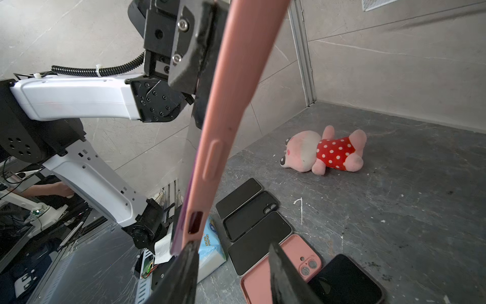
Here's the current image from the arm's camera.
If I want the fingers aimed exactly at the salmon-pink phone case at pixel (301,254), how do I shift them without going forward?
Depth aside, aligning with the salmon-pink phone case at pixel (301,254) needs a move of 0.128 metres right and 0.224 metres down.

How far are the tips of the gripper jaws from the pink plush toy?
Measured at the fingertips, my distance to the pink plush toy is 0.406 metres.

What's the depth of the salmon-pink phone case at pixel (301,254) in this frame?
The estimated depth of the salmon-pink phone case at pixel (301,254) from the camera is 0.328 metres.

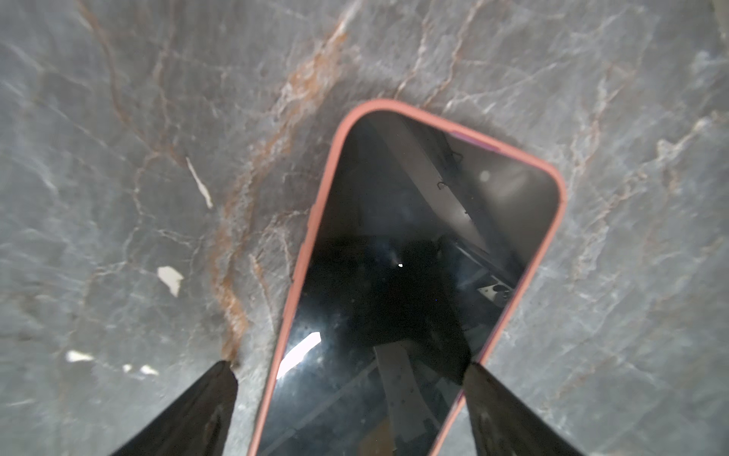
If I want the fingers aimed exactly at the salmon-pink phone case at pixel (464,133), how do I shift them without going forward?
Depth aside, aligning with the salmon-pink phone case needs a move of 0.034 metres right and 0.077 metres up.

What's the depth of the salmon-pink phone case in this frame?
The estimated depth of the salmon-pink phone case from the camera is 0.077 metres.

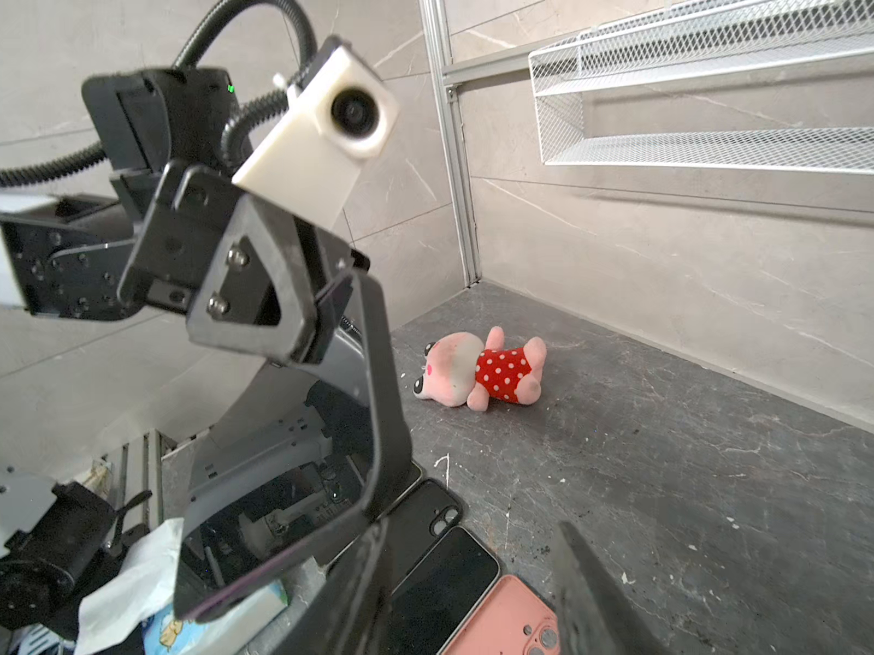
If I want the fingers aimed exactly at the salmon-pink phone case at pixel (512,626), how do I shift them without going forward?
Depth aside, aligning with the salmon-pink phone case needs a move of 0.034 metres right and 0.284 metres down.

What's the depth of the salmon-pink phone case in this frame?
The estimated depth of the salmon-pink phone case from the camera is 0.330 metres.

